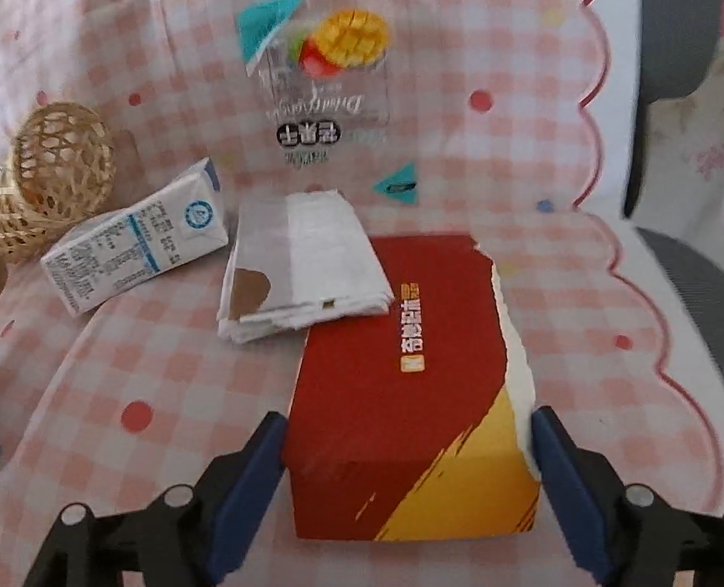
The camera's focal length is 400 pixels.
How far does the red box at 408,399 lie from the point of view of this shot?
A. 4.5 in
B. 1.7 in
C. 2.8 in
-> A
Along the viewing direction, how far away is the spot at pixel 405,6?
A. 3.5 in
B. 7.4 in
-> B
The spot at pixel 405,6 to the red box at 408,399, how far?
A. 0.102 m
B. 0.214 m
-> B
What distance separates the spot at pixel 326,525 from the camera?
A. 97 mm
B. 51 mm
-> A
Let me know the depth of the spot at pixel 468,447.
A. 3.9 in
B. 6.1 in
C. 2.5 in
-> A
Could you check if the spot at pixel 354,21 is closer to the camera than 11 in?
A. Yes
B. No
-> A
